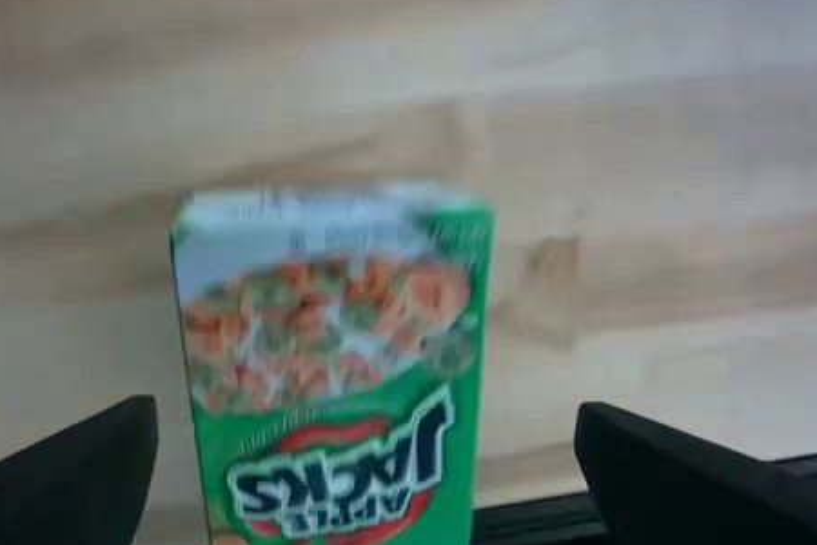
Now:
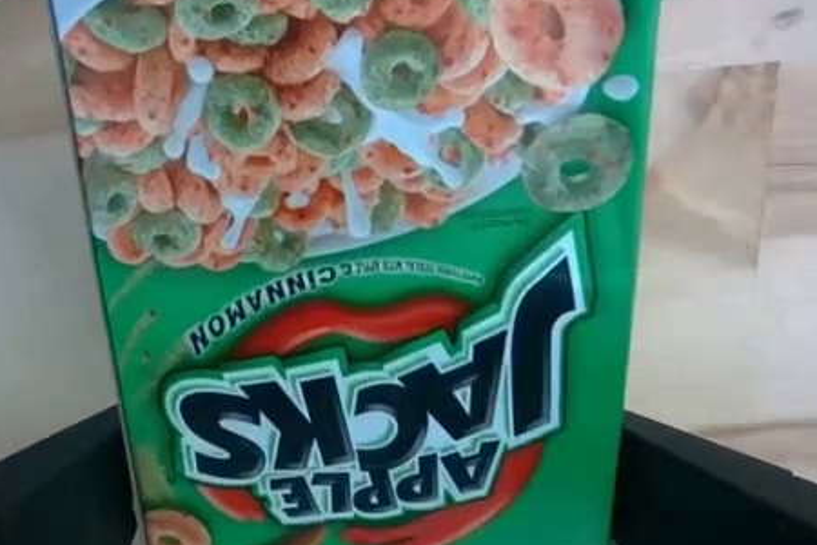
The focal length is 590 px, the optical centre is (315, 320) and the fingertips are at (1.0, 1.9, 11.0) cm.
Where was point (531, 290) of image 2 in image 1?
[425, 414]
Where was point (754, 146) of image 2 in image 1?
[565, 286]
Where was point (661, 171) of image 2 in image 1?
[511, 301]
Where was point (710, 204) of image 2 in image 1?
[542, 318]
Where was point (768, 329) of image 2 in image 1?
[578, 385]
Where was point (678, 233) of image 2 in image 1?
[524, 335]
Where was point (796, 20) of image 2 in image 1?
[584, 216]
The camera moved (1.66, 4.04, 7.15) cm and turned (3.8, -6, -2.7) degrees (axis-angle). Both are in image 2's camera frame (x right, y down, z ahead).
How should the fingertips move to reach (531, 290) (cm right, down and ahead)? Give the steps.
Same point in image 1: (425, 414)
Lens distortion: small
Corrected for the turn = (425, 414) rotated by (-3.8, 6, 2.7) degrees = (487, 464)
Parallax in y = 464 - 290 = 174 px
Pixels from centre = 464 - 320 = 144 px
Depth = (focal length * move down - pixels from centre * move ahead) / parallax = (590 * 4.04 - 144 * 7.15) / 174 = (2383.6 - 1029.6) / 174 = 1354 / 174 = 7.8 cm
Right of the camera = (x - centre x) * depth / focal length = (531 - 315) * 7.8 / 590 = 2.9 cm
Down from the camera = (y - centre y) * depth / focal length = (290 - 320) * 7.8 / 590 = -0.4 cm
Offset = (right, down, depth) - fingertips = (2.9, -0.4, 7.8) - (1.0, 1.9, 11.0) = (1.9, -2.3, -3.2) cm
Between the fingers? no
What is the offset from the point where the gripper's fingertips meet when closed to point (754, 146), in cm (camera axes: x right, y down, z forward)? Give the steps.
Same point in image 1: (565, 286)
Lens distortion: small
Corrected for the turn = (565, 286) rotated by (-3.8, 6, 2.7) degrees = (642, 338)
Parallax in y = 338 - 146 = 192 px
Pixels from centre = 338 - 320 = 18 px
Depth = (focal length * move down - pixels from centre * move ahead) / parallax = (590 * 4.04 - 18 * 7.15) / 192 = (2383.6 - 128.7) / 192 = 2254.9 / 192 = 11.7 cm
Right of the camera = (x - centre x) * depth / focal length = (754 - 315) * 11.7 / 590 = 8.7 cm
Down from the camera = (y - centre y) * depth / focal length = (146 - 320) * 11.7 / 590 = -3.5 cm
Offset = (right, down, depth) - fingertips = (8.7, -3.5, 11.7) - (1.0, 1.9, 11.0) = (7.7, -5.4, 0.7) cm
Between the fingers? no
